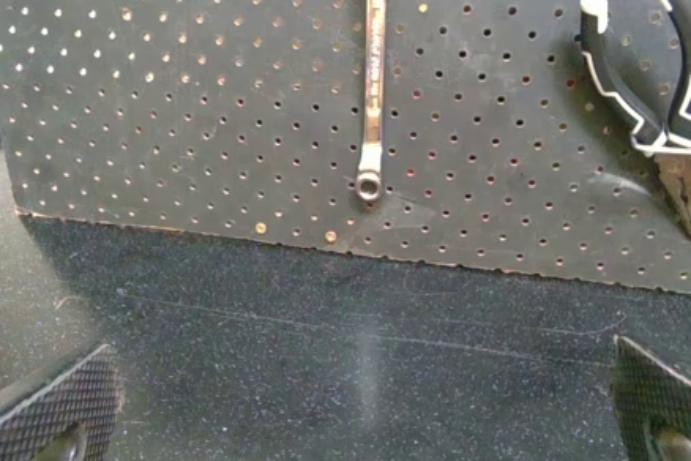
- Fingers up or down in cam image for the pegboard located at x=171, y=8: up
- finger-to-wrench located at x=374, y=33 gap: 245mm
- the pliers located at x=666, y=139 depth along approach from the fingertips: 212mm
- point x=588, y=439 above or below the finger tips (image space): below
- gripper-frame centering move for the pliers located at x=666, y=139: right 167mm, down 34mm
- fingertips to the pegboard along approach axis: 271mm
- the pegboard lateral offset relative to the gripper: left 136mm
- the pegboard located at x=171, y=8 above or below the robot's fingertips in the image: above
